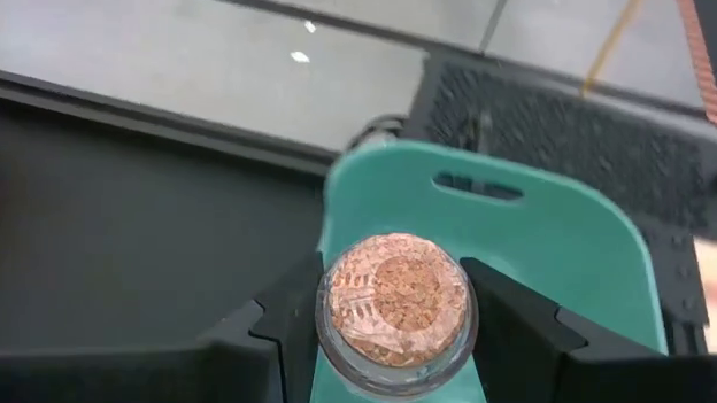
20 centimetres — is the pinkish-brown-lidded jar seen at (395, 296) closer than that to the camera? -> Yes
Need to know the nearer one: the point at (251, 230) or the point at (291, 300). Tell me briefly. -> Looks like the point at (291, 300).
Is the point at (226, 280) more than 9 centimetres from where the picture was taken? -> Yes
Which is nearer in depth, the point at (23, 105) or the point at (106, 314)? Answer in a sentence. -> That would be the point at (106, 314).
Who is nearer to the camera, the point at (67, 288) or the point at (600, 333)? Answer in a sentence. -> The point at (600, 333) is the nearer one.
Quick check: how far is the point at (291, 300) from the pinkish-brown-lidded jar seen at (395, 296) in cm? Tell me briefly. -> Looks like 2.3 centimetres.
